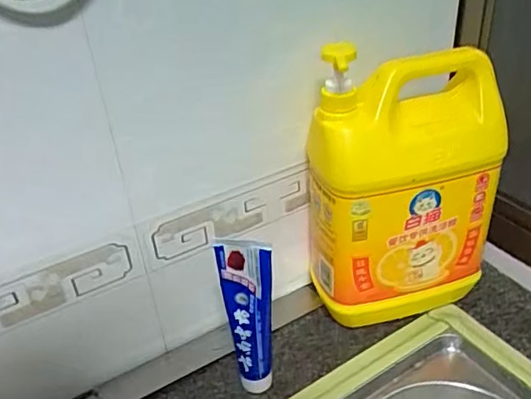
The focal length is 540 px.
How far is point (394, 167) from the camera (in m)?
0.524
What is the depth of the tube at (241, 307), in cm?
51.2
